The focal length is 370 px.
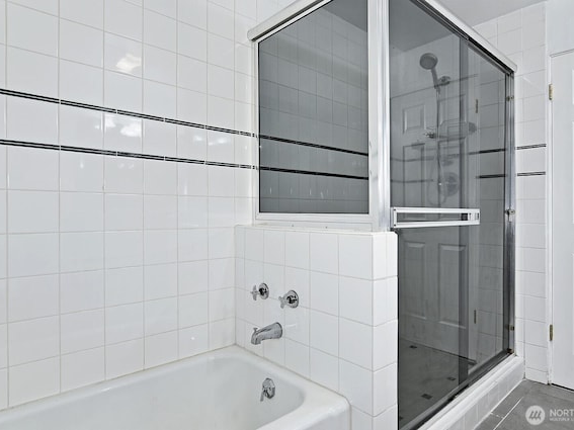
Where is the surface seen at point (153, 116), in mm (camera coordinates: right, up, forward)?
(-606, 446, 1675)

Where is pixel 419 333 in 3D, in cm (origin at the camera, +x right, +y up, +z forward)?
(58, -51, 157)

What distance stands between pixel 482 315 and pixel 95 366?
201cm

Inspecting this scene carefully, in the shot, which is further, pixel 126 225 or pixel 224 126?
pixel 224 126

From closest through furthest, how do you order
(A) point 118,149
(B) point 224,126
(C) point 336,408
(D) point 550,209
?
(C) point 336,408, (A) point 118,149, (B) point 224,126, (D) point 550,209

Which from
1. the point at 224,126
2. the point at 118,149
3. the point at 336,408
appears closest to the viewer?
the point at 336,408

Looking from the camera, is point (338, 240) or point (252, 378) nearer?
point (338, 240)

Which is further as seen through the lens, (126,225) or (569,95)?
(569,95)

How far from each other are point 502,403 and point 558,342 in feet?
1.94

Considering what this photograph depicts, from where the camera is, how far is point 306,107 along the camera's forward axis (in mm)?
1711

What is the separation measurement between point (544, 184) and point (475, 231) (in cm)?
71

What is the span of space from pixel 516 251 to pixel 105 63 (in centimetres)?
261

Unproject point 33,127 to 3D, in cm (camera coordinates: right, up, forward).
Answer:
(-95, 33, 139)

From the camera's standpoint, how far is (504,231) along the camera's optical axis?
235cm

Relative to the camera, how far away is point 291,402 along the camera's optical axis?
1488mm

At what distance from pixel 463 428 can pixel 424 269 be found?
807 mm

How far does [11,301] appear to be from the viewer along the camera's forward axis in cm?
135

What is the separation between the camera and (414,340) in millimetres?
1536

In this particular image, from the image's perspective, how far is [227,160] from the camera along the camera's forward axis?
193 centimetres

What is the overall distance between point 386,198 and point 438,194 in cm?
45

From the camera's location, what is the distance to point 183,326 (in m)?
1.78

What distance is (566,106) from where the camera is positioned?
2217 millimetres

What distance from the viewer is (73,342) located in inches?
58.1
